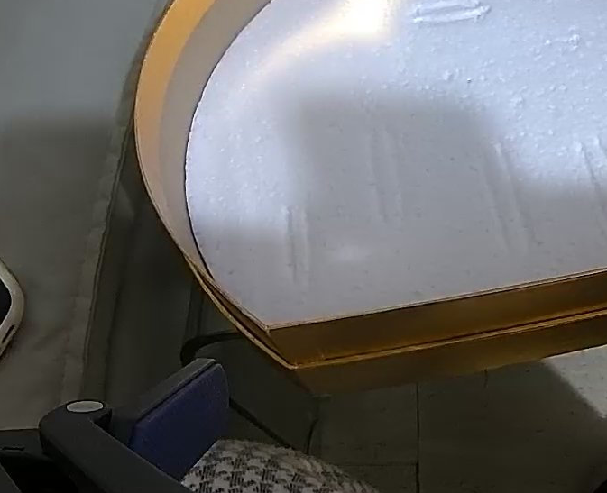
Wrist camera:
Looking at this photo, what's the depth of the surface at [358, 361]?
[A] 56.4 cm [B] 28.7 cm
[B] 28.7 cm
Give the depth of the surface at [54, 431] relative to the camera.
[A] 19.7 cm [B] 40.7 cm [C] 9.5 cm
[C] 9.5 cm
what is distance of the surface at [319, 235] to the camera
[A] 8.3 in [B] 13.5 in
[B] 13.5 in
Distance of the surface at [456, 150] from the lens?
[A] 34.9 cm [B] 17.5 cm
[A] 34.9 cm
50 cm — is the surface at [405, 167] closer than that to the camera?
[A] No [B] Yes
[B] Yes
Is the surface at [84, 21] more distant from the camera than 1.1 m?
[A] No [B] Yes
[A] No
